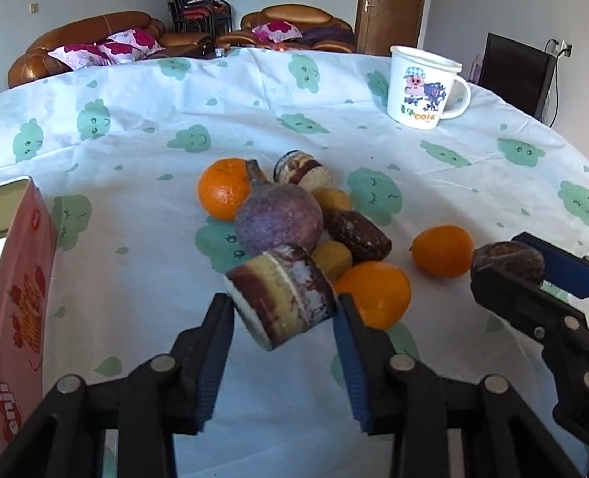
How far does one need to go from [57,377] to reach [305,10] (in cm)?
418.4

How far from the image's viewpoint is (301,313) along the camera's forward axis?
0.340ft

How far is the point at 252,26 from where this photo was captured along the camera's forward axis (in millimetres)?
3231

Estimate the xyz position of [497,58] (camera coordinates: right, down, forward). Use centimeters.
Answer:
(127.1, -108.7, 145.7)

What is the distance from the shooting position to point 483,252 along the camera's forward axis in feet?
0.440

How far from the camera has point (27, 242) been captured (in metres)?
0.138

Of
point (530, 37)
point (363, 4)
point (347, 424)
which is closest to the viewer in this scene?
point (347, 424)

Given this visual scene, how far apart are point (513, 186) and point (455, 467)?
30.0cm

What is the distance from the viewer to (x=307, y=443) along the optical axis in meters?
0.115

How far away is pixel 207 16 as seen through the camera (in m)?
3.120

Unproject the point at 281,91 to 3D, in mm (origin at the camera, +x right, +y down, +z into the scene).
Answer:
(-16, -193, 390)

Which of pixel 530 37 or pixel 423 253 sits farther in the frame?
pixel 530 37

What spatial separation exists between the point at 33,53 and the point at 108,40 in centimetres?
76.4

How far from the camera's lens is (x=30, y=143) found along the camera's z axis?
27.3cm

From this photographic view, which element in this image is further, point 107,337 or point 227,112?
point 227,112

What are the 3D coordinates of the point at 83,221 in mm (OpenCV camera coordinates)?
(-150, -11, 195)

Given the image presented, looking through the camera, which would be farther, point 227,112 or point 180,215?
point 227,112

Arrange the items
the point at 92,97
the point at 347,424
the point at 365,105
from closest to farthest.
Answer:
the point at 347,424, the point at 92,97, the point at 365,105

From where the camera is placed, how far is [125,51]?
2.073m

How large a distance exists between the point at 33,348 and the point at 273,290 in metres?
0.133

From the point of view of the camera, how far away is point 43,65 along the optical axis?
60.94 inches

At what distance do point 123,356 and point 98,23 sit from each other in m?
3.296

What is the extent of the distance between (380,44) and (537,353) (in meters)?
4.536
